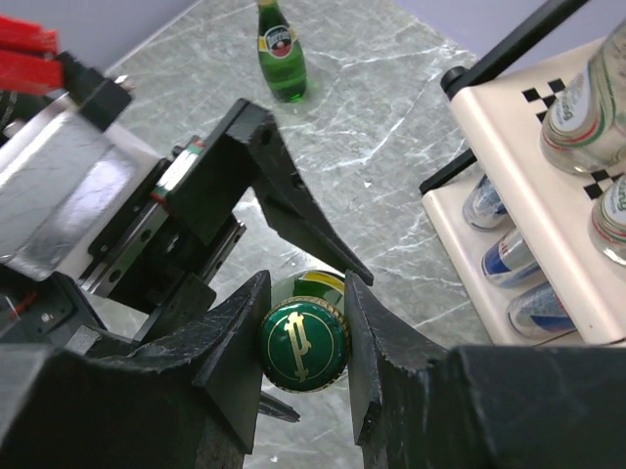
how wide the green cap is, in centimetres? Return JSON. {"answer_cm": 2.6}
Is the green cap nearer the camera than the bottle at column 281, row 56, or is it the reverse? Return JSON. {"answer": "green cap"}
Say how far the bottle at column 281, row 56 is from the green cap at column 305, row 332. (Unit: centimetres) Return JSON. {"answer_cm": 51.1}
